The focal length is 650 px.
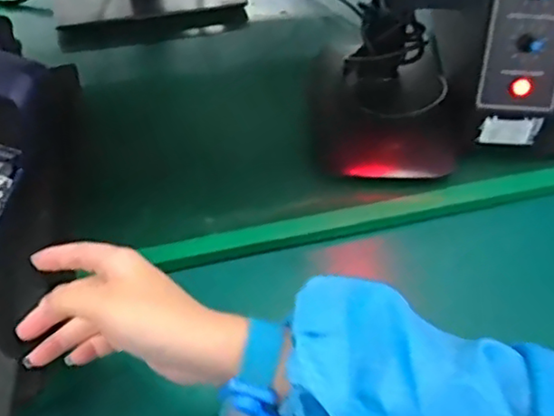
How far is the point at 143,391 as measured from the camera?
16.37 inches

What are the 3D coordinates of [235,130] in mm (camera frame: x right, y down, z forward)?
(-41, -76, 631)

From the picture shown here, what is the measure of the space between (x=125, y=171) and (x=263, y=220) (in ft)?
0.439

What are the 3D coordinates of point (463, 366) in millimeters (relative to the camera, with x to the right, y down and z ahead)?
(95, 81, 335)

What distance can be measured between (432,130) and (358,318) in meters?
0.266

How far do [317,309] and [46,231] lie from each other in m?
0.205

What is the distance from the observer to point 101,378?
422 mm

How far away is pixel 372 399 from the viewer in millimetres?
342

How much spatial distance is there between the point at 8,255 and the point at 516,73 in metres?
0.411

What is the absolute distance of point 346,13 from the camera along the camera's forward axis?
2.385 ft

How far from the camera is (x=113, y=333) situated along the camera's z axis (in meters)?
0.351

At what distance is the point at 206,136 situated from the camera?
2.084 feet

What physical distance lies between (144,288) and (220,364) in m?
0.061

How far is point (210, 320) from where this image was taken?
0.363 meters

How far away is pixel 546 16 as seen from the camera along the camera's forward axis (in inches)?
20.03

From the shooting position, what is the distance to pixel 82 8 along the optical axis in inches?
29.36

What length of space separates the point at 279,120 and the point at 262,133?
2.0 cm

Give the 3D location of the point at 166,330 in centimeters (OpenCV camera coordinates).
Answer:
(-6.1, 6.7, 35.4)
